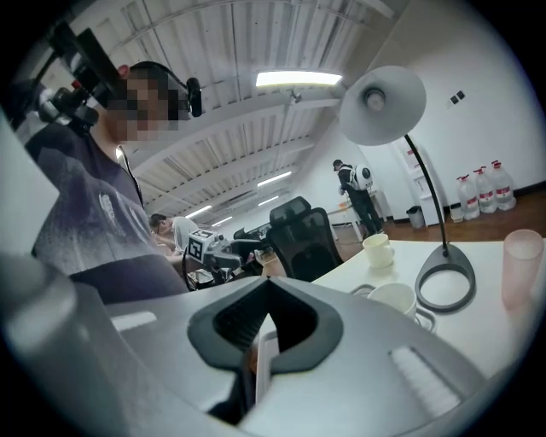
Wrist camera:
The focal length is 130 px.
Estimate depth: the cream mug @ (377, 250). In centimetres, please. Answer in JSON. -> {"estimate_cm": 32}
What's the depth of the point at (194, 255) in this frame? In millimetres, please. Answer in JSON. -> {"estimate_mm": 312}
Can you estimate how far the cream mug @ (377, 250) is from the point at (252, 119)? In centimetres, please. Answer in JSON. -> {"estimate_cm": 217}
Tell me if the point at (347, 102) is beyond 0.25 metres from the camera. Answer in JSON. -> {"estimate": false}
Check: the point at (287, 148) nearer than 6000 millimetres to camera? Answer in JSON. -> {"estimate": true}
